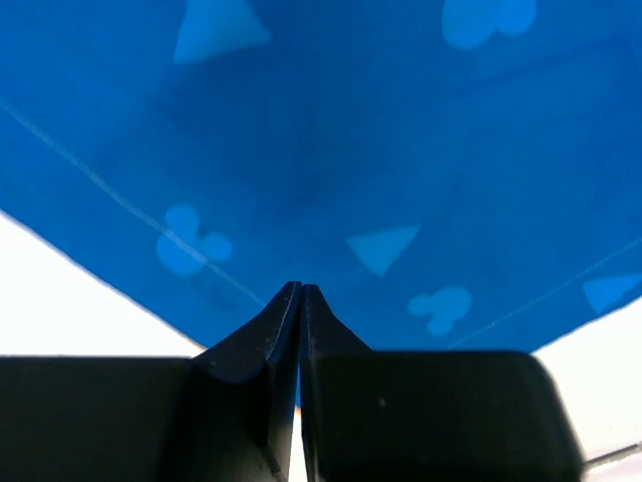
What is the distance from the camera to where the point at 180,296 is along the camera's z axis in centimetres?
20.3

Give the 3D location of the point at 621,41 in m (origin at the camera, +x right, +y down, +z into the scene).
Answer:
(0.115, -0.078, 0.147)

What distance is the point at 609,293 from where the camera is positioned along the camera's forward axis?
0.223 metres

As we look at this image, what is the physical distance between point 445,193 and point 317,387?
6.34 inches

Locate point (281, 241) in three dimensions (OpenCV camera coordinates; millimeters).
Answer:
(-17, -3, 188)

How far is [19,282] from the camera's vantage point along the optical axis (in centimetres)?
19.5

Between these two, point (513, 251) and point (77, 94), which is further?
point (513, 251)

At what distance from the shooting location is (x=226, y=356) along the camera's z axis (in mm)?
79

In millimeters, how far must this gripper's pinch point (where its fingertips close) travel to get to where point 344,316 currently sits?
76

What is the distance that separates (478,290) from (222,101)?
162 mm

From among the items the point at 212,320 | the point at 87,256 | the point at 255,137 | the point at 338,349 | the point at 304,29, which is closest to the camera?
the point at 338,349

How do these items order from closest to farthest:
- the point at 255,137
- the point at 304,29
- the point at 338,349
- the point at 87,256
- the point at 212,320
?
the point at 338,349, the point at 304,29, the point at 255,137, the point at 87,256, the point at 212,320

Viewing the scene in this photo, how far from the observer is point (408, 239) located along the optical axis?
193 millimetres

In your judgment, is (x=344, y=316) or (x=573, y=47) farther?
(x=344, y=316)

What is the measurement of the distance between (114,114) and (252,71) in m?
0.056

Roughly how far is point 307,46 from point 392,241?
3.76 inches

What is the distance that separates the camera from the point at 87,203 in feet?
0.558

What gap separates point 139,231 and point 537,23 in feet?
0.599

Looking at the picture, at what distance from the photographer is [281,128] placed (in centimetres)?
15.8

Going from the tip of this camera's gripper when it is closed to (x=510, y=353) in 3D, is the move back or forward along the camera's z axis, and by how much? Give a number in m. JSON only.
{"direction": "back", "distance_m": 0.114}

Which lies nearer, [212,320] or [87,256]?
[87,256]

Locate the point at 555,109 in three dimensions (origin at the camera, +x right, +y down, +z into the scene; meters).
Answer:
(0.098, -0.057, 0.160)

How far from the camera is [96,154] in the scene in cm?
15.8

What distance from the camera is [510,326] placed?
23.3 cm

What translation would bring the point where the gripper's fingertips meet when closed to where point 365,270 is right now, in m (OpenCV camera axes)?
(0.031, -0.005, 0.052)

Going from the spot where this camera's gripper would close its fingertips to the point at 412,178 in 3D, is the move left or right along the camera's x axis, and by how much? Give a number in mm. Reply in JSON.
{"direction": "right", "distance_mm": 48}

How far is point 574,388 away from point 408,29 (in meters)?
0.270
